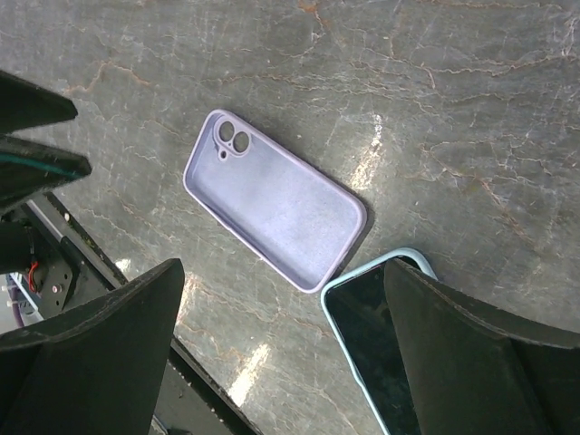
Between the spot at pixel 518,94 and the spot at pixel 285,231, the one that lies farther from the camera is the spot at pixel 285,231.
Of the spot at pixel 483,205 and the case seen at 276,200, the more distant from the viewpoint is the case seen at 276,200.
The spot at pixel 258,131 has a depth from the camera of 26.6 cm.
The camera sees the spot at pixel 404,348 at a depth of 12.5 cm.
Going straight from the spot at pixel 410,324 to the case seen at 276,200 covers 16.2 cm.
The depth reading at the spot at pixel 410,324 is 11.9 cm.
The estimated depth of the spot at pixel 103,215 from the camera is 37.8 cm.
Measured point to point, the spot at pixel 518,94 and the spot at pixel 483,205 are 6.1 cm apart.
